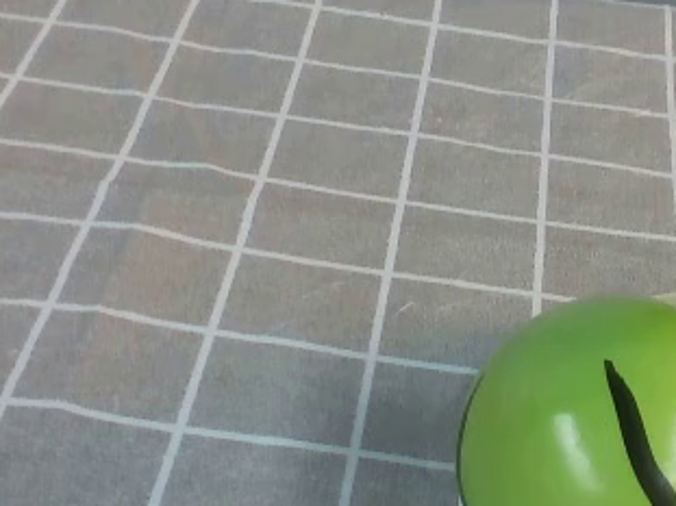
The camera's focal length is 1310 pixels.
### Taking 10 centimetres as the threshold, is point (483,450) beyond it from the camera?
yes

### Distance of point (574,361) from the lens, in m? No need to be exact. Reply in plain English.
Measured from the camera, point (574,361) is 0.30 metres away.

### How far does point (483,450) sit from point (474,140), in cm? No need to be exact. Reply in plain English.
The real-world distance between point (474,140) and point (483,450) is approximately 23 centimetres.

